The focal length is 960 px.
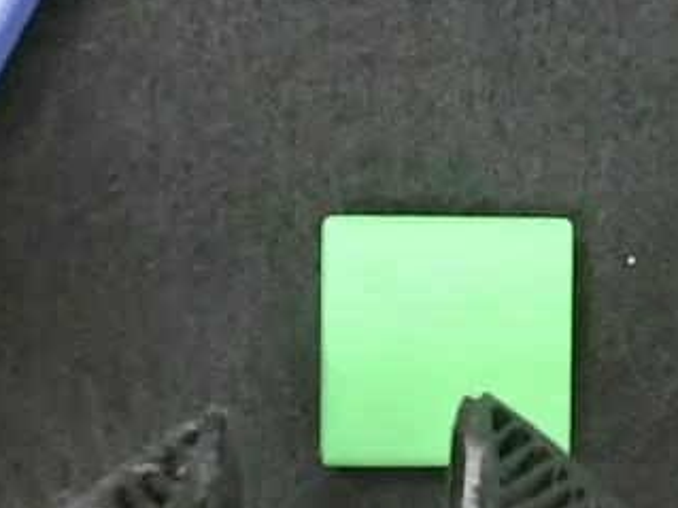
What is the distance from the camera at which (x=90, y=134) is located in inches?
5.68

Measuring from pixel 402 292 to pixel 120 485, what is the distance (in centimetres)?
5.2

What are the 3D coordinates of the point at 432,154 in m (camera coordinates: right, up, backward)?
(0.014, 0.015, -0.146)

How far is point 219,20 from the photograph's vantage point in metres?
0.15

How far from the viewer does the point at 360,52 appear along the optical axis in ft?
0.48

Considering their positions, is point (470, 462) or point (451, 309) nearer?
point (470, 462)

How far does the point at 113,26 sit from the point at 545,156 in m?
0.07

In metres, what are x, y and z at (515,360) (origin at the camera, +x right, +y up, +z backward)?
(0.025, -0.015, -0.137)

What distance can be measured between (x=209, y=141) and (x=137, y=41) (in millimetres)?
18

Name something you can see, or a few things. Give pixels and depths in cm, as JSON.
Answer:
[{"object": "green square", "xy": [447, 341], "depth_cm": 13.6}]

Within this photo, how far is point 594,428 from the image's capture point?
0.471 feet

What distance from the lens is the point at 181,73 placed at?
0.14 metres

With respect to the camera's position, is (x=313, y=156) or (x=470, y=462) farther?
(x=313, y=156)

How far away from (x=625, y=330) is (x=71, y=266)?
8.3cm

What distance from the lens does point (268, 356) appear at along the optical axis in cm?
14.3

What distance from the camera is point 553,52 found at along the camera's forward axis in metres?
0.15

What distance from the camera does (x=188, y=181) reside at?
0.14 meters
